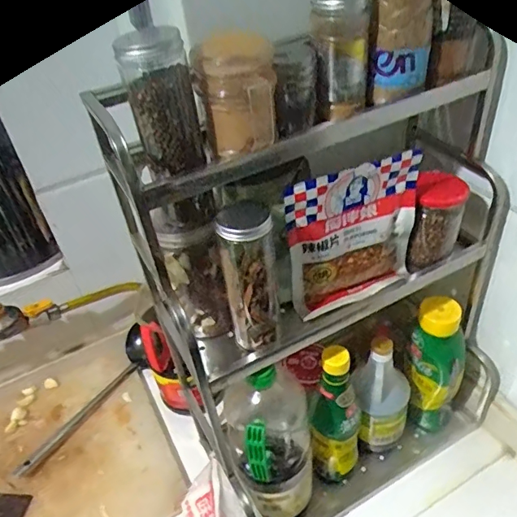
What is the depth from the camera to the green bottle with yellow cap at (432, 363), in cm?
73.4
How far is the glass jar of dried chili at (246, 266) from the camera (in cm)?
50.0
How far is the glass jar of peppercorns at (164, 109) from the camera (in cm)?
41.2
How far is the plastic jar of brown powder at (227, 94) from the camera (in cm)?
41.6
